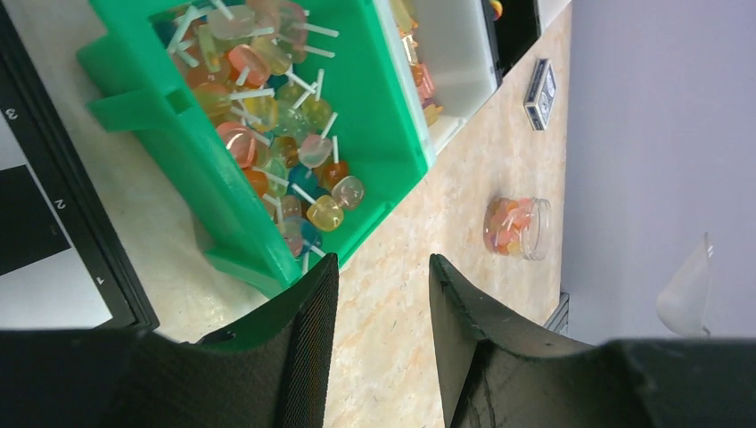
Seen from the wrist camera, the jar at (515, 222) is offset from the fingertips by 170 mm to the right.
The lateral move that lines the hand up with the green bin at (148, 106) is 81 mm to the left.
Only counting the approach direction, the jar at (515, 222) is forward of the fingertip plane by 233 mm.
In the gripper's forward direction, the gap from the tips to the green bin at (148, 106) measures 31 mm.
